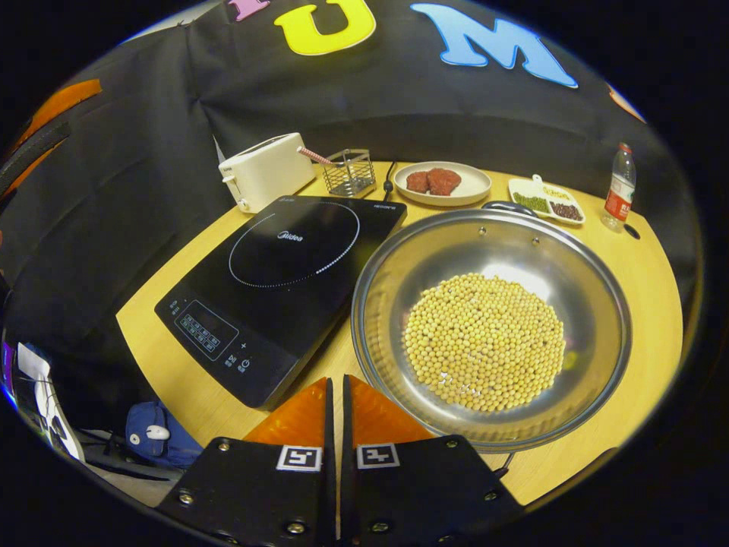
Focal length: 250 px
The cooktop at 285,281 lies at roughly 25.0cm from the camera.
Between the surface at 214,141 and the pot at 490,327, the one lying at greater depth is the surface at 214,141.
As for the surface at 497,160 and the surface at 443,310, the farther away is the surface at 497,160.
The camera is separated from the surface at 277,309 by 22.1cm.
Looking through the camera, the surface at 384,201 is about 35.7cm away.
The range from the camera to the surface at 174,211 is 81.4cm.
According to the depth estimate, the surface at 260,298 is 23.4cm from the camera.
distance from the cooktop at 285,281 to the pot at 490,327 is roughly 21.8cm
